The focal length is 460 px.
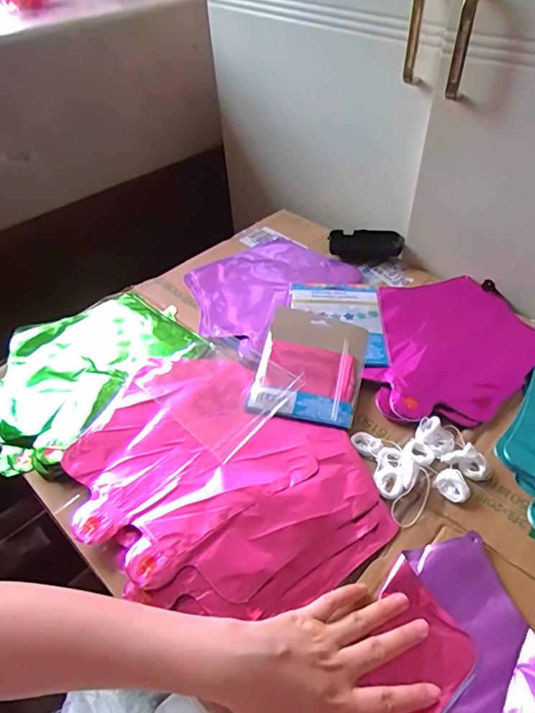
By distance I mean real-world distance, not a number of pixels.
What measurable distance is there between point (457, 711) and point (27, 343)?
1.969 feet

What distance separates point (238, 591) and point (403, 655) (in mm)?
134

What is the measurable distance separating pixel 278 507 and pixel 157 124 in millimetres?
1171

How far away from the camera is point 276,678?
0.974 feet

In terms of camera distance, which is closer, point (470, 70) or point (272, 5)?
point (470, 70)

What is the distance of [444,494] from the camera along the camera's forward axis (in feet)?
1.395

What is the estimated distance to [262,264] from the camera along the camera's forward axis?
70.7 cm

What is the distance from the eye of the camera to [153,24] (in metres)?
1.000

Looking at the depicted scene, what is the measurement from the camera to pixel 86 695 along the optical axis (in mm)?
501

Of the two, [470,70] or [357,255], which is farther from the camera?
[357,255]

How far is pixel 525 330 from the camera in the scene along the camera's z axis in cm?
58.3

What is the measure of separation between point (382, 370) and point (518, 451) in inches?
6.35

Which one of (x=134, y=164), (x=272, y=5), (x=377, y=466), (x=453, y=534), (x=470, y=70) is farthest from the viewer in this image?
(x=134, y=164)

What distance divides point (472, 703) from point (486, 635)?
0.048 m

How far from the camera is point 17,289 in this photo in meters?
0.922

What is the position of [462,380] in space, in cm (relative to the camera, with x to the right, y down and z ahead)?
(22.0, 2.8, 51.4)

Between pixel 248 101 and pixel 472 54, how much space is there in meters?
0.604

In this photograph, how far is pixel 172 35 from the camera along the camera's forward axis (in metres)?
1.053

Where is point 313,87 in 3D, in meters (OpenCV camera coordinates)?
(0.102, -0.601, 1.037)

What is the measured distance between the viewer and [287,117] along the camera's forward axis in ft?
3.461

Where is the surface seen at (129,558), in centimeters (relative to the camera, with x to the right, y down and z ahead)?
(-11.7, 17.2, 38.8)

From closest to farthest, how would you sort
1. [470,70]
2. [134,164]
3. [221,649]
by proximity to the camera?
[221,649]
[470,70]
[134,164]

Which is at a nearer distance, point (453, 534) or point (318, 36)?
point (453, 534)
